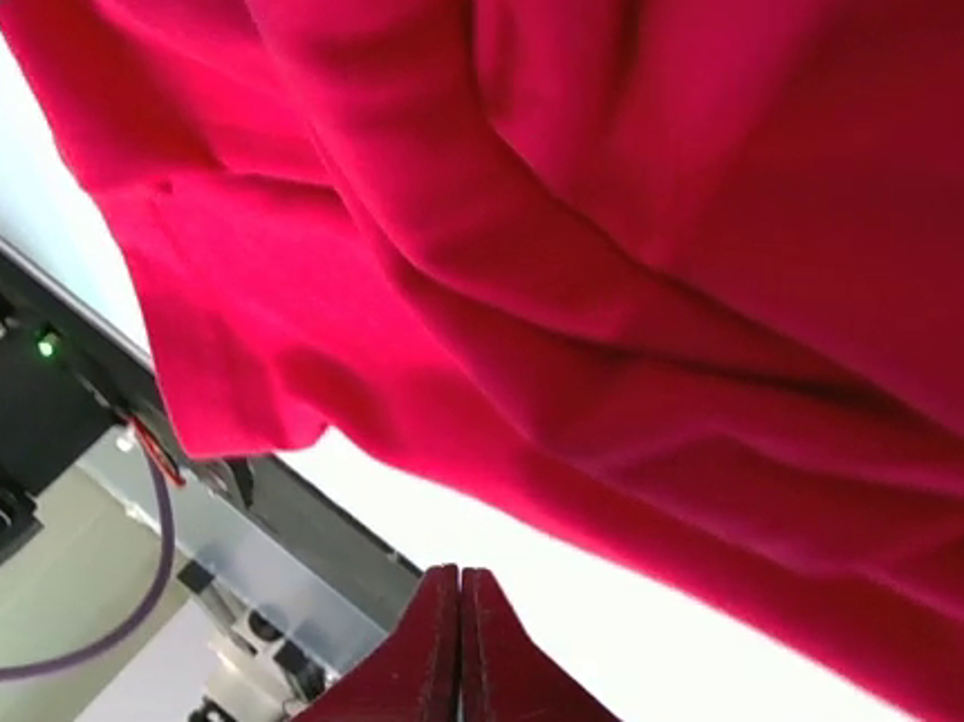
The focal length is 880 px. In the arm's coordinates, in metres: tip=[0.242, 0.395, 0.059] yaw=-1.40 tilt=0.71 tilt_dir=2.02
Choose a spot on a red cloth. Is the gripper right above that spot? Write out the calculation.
Red cloth: at (740, 250)
Going straight down, the gripper lands at: (552, 465)
Gap right in the picture: about 0.019 m
Gap up in the picture: about 0.067 m
Picture right, in the arm's axes = (cos(yaw), sin(yaw)) = (cos(-1.40), sin(-1.40)) = (0.170, -0.985)
Picture up, in the arm's axes = (-sin(yaw), cos(yaw)) = (0.985, 0.170)
Move = gap right * picture right + gap up * picture up = 0.019 * (0.170, -0.985) + 0.067 * (0.985, 0.170) = (0.069, -0.007) m
Target = tip + move = (0.242, 0.395) + (0.069, -0.007) = (0.311, 0.388) m
Length of the move = sqrt(0.069^2 + (-0.007)^2) = 0.069 m
Lined up (within 0.02 m)? 0.069 >= 0.02, so no
